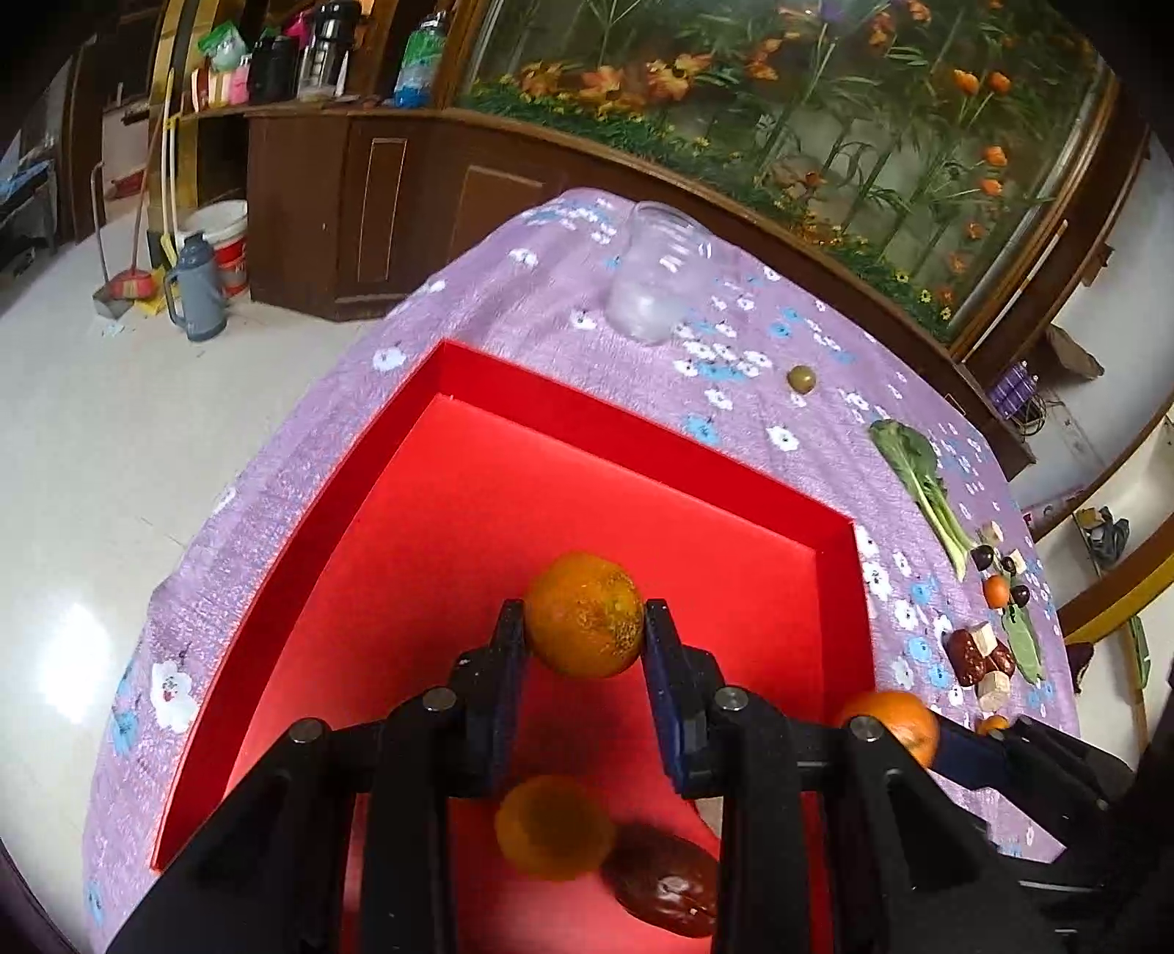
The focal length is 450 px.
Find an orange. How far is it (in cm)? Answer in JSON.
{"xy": [585, 610], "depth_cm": 10.2}
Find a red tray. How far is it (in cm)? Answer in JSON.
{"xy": [491, 468], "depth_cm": 19.9}
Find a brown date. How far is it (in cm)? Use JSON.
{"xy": [662, 875], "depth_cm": 9.8}
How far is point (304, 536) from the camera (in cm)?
12.4
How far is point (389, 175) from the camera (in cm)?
96.8
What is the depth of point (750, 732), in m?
0.067
